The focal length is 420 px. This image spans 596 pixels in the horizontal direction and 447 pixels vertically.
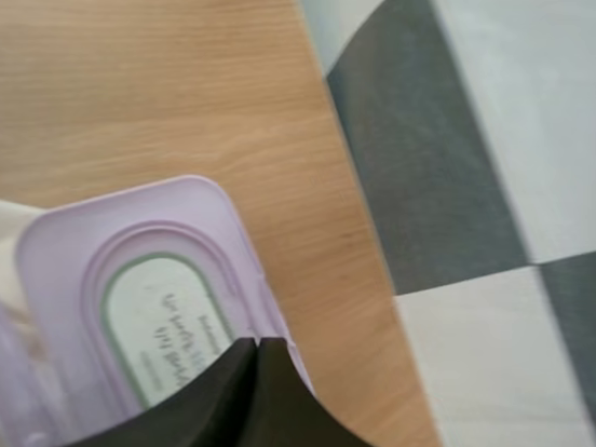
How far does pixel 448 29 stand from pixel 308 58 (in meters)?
0.091

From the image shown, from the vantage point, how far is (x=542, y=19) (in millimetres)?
175

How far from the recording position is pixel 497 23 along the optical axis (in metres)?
0.189

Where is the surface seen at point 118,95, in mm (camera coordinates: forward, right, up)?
(205, -86, 61)

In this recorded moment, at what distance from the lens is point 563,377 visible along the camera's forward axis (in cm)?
19.2

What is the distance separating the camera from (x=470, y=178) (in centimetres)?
21.2

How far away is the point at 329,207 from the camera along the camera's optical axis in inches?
9.77

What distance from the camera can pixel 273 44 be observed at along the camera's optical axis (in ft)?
0.844

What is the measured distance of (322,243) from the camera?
239mm

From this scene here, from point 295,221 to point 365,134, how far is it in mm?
71

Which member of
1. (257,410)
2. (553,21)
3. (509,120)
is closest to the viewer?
(257,410)

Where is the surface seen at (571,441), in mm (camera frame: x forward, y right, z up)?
(192, 132, -105)

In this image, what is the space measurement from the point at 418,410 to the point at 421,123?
167 millimetres

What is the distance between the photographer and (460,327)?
0.753ft

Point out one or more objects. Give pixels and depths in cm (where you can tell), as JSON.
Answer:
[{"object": "desk", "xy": [122, 86], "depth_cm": 20.7}, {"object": "open lid", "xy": [165, 292]}]

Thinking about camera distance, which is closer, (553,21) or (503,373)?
(553,21)

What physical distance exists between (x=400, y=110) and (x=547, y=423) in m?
0.180

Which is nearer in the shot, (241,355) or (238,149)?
(241,355)
